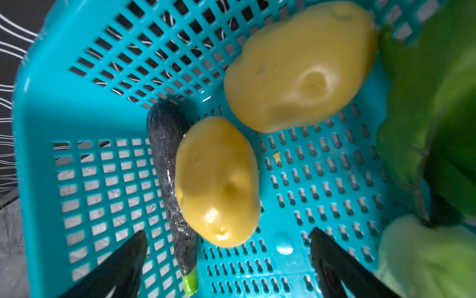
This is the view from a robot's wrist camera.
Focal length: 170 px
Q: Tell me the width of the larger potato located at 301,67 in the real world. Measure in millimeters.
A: ~60 mm
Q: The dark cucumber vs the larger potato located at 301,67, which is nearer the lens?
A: The larger potato
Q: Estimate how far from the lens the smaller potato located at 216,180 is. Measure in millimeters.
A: ~107 mm
